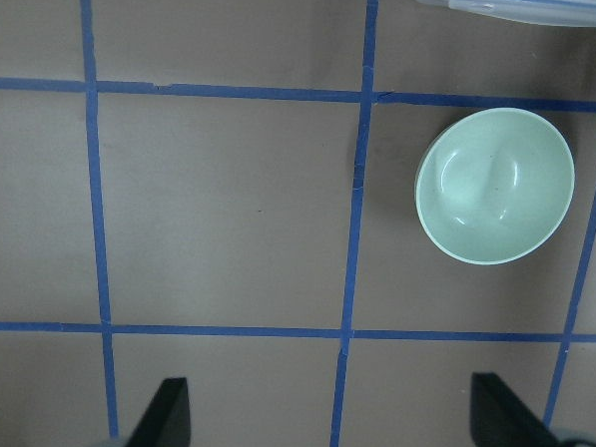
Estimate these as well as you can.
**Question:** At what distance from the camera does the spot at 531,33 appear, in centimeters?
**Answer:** 41.0 cm.

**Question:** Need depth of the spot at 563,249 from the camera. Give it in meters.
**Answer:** 0.471 m.

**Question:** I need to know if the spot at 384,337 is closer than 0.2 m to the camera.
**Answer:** No.

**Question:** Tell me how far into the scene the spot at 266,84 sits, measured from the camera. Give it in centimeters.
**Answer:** 41.2 cm.

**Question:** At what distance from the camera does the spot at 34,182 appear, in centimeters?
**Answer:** 42.6 cm.

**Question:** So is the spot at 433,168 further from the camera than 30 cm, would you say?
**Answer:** Yes.

